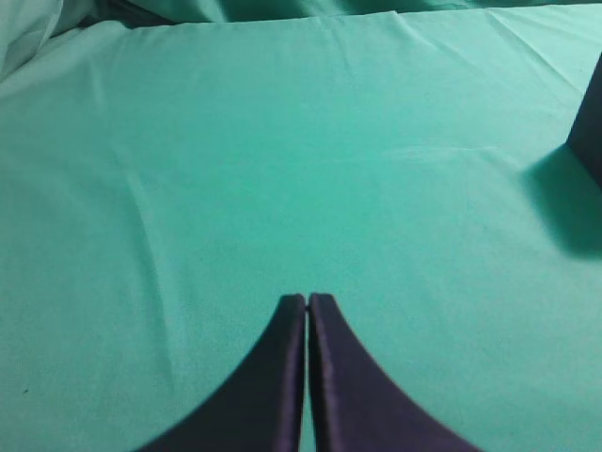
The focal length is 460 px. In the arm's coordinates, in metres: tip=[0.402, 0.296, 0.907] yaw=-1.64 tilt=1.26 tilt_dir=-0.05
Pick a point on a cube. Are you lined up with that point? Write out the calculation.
Cube: pixel (592, 127)
Going straight down, the gripper lands: below the picture
Offset right in the picture: about 0.208 m
Offset up in the picture: about 0.238 m
Picture right, in the arm's axes = (cos(yaw), sin(yaw)) = (cos(-1.64), sin(-1.64)) = (-0.069, -0.998)
Picture up, in the arm's axes = (-sin(yaw), cos(yaw)) = (0.998, -0.069)
Move = offset right * picture right + offset up * picture up = 0.208 * (-0.069, -0.998) + 0.238 * (0.998, -0.069) = (0.223, -0.224) m
Target = tip + move = (0.402, 0.296) + (0.223, -0.224) = (0.625, 0.072) m
Length of the move = sqrt(0.223^2 + (-0.224)^2) = 0.316 m
Lined up (within 0.02 m)? 0.316 >= 0.02, so no
